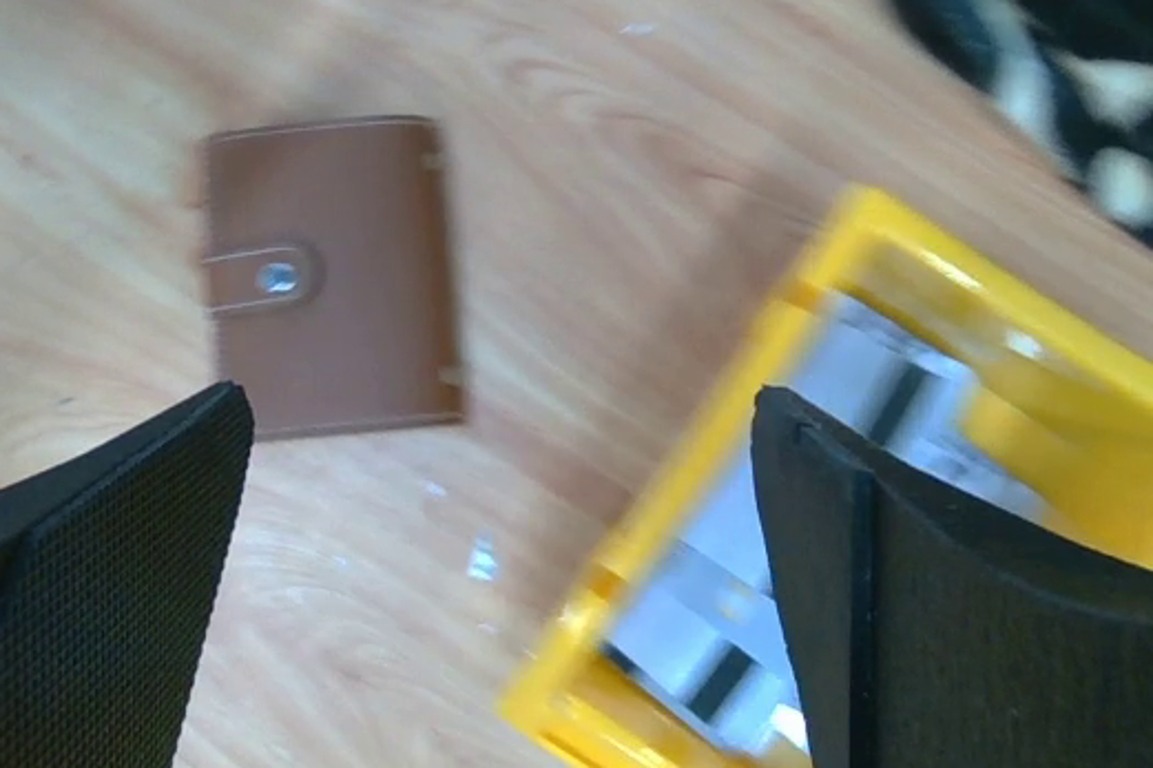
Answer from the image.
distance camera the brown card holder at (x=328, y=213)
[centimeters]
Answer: 31.2 centimeters.
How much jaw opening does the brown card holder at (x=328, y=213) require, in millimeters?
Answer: 80 millimeters.
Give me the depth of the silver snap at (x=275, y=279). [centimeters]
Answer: 30.7 centimeters.
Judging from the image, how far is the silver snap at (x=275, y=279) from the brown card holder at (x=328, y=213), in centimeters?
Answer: 2.7 centimeters.
